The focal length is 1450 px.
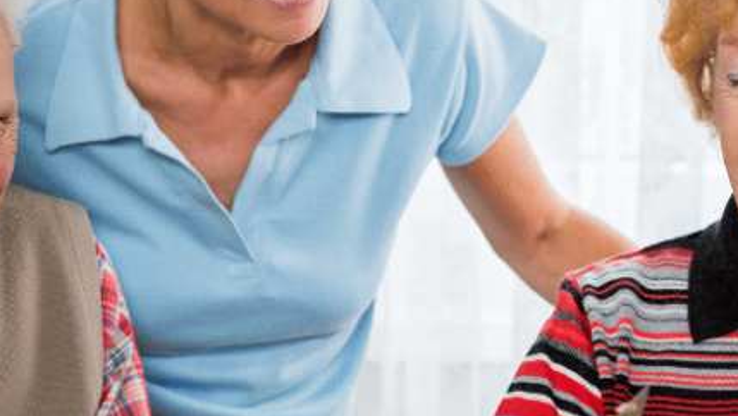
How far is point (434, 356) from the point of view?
108 inches

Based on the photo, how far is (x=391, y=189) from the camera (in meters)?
1.89

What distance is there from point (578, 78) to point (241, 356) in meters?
1.13

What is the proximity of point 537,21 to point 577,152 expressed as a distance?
0.25m

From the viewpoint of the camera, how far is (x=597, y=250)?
80.2 inches

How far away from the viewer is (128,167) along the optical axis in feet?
5.77

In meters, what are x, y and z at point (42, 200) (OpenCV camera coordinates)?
(-0.36, -0.01, 1.62)

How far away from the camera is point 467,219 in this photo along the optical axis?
2.74m

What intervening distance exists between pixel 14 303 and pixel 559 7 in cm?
146

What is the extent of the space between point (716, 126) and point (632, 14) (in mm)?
1297

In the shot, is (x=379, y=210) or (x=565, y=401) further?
(x=379, y=210)

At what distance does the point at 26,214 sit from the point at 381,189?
0.48m

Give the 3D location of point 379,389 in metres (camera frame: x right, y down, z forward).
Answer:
(0.02, 0.35, 2.78)

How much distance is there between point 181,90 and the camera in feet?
5.99

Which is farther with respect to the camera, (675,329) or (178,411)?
(178,411)

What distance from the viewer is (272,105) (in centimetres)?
186

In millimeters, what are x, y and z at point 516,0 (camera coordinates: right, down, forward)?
(278, -389, 2739)

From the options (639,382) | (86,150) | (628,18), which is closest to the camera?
(639,382)

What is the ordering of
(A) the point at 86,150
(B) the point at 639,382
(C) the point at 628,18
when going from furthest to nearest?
(C) the point at 628,18 → (A) the point at 86,150 → (B) the point at 639,382

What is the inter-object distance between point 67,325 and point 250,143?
42 centimetres

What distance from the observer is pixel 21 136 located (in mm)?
1760

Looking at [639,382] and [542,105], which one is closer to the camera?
[639,382]

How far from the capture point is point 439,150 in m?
2.01
